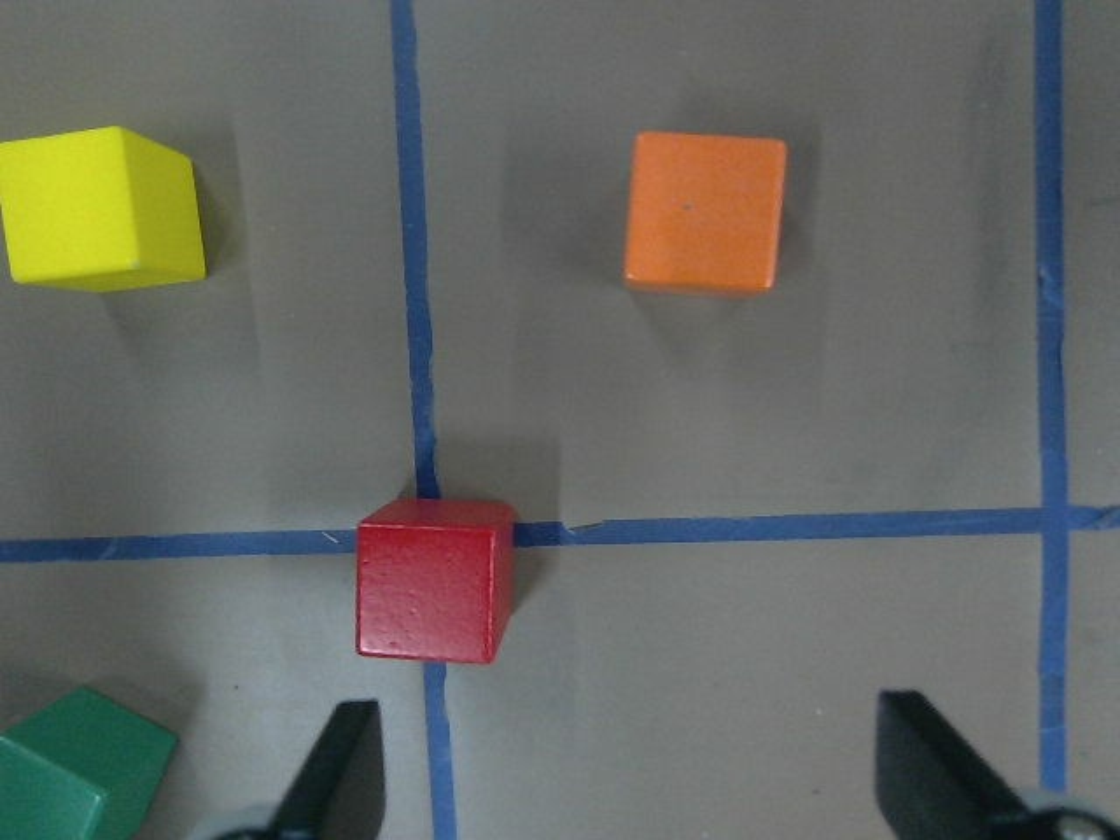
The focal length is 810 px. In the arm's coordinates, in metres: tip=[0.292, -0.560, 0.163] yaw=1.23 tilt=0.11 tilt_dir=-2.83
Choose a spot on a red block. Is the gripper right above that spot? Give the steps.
Red block: at (433, 559)
Spot straight below the gripper: (626, 560)
Offset right in the picture ≈ -0.066 m
Offset up in the picture ≈ 0.010 m
Picture right, in the arm's axes = (cos(yaw), sin(yaw)) = (cos(1.23), sin(1.23)) = (0.334, 0.942)
Picture up, in the arm's axes = (-sin(yaw), cos(yaw)) = (-0.942, 0.334)
Move = offset right × picture right + offset up × picture up = -0.066 × (0.334, 0.942) + 0.010 × (-0.942, 0.334) = (-0.031, -0.059) m
New position = tip + move = (0.292, -0.560) + (-0.031, -0.059) = (0.261, -0.619) m
Distance to move = √((-0.031)² + (-0.059)²) = 0.067 m
Lined up (within 0.02 m)? 0.067 ≥ 0.02, so no
